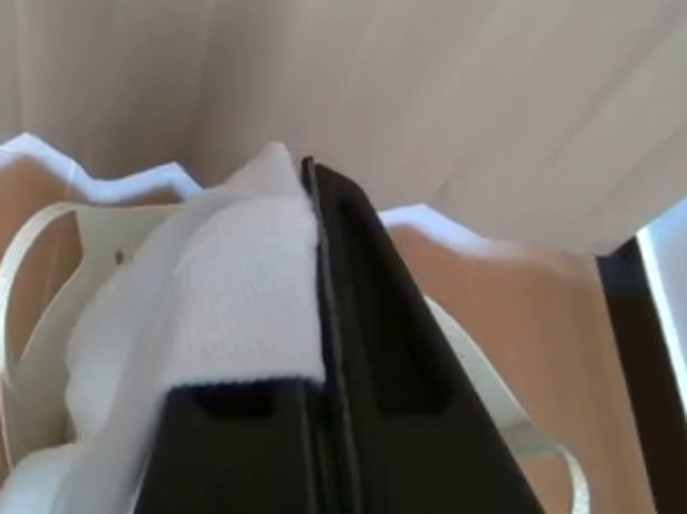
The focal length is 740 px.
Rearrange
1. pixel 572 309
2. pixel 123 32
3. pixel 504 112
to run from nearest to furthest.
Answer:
pixel 123 32 < pixel 504 112 < pixel 572 309

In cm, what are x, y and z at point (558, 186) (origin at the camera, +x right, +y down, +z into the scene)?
(29.1, -9.8, 105.7)

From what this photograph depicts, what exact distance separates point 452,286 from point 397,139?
0.28 m

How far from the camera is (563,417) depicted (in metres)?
1.09

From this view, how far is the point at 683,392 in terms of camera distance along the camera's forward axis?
1.05 metres

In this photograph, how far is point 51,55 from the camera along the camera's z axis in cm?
82.6

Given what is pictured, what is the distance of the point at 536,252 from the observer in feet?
3.95

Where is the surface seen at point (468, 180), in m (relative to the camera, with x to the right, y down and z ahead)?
(0.168, -0.108, 1.044)

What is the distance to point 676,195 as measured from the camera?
106.8 cm

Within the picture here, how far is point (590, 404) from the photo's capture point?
1.11m

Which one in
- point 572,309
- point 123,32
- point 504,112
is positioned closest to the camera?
point 123,32

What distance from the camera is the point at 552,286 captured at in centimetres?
119.6

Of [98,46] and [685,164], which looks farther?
[685,164]

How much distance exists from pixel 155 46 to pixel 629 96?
549 millimetres

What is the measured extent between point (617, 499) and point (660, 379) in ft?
0.57

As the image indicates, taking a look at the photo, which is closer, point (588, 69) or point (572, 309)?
point (588, 69)

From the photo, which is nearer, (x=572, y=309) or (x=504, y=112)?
(x=504, y=112)

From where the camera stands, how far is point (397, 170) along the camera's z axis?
101.9 cm

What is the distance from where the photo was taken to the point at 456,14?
775mm

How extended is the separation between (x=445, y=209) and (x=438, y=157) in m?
0.13

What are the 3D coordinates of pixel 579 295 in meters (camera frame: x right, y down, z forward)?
(0.358, 0.058, 1.201)

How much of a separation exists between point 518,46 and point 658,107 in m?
0.21

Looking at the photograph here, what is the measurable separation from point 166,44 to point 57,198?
1.036 feet
